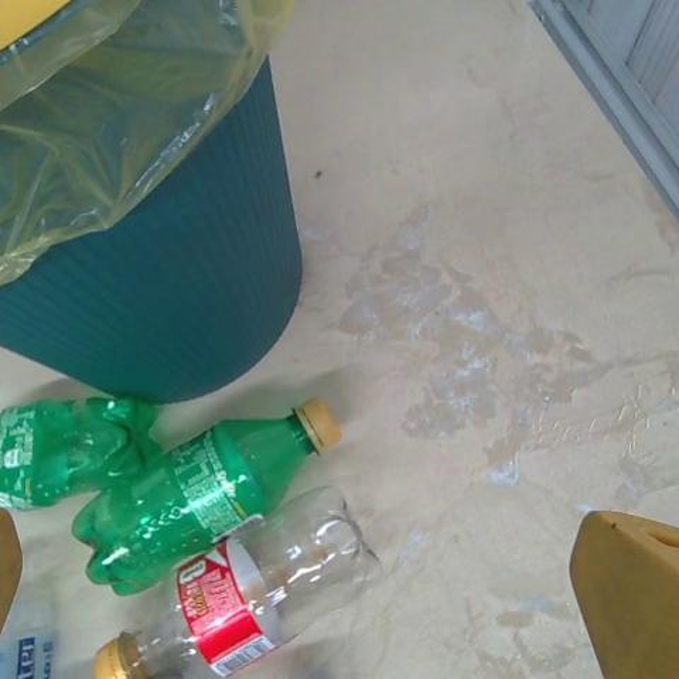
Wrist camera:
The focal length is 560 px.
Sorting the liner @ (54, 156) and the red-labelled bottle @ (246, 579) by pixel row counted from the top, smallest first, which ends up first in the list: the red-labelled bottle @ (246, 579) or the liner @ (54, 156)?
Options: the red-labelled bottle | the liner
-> the liner
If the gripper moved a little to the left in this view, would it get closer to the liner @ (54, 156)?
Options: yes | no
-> yes
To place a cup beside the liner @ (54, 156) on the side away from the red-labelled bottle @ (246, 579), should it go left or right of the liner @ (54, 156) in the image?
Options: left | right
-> left
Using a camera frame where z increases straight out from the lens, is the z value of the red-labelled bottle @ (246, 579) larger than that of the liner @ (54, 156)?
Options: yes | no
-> yes
